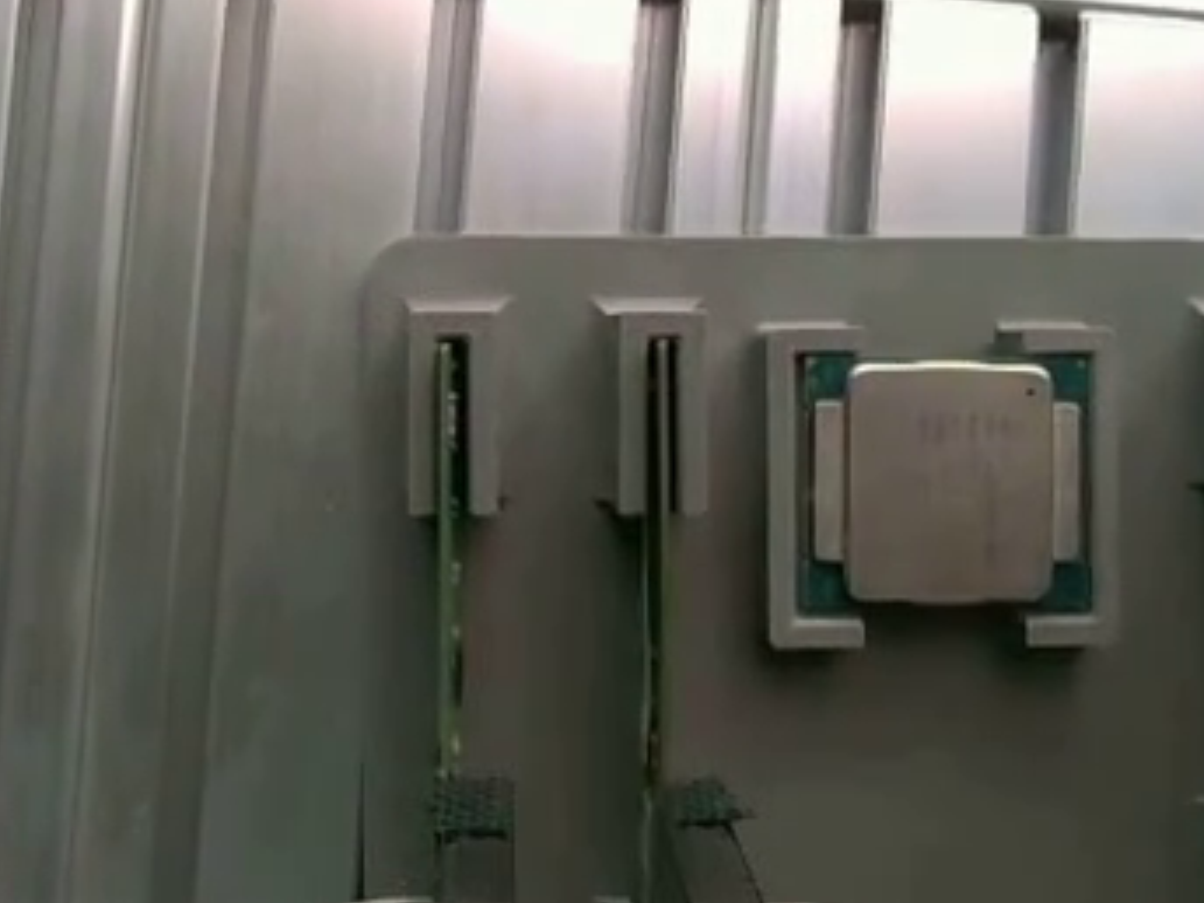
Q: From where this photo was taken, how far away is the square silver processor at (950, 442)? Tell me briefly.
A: From the viewpoint of this photo, the square silver processor at (950, 442) is 24.7 cm away.
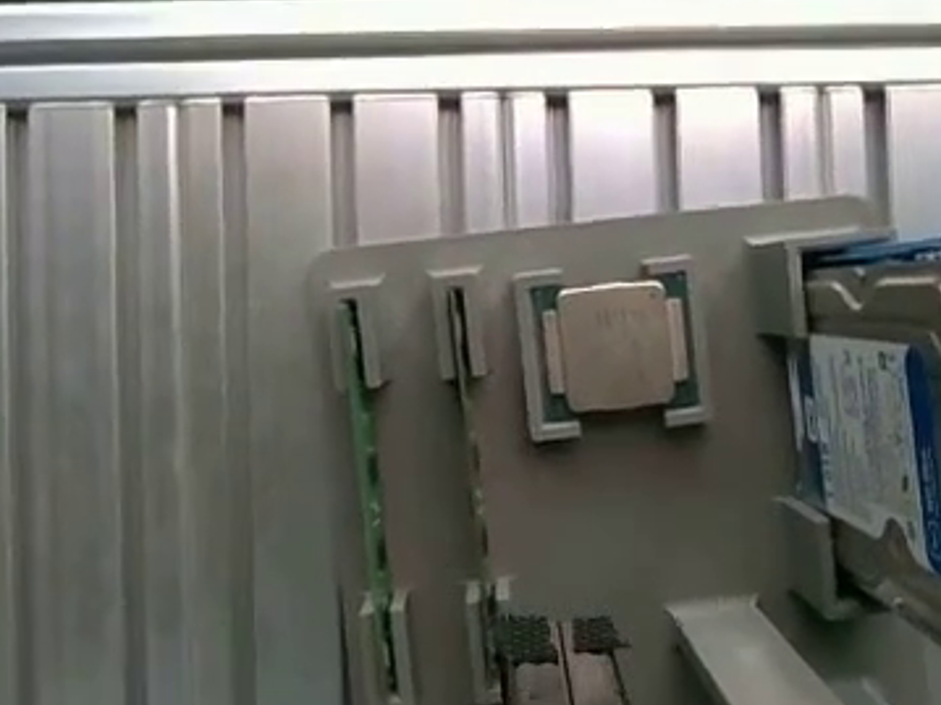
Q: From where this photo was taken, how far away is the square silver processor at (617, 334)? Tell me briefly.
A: From the viewpoint of this photo, the square silver processor at (617, 334) is 36.0 cm away.
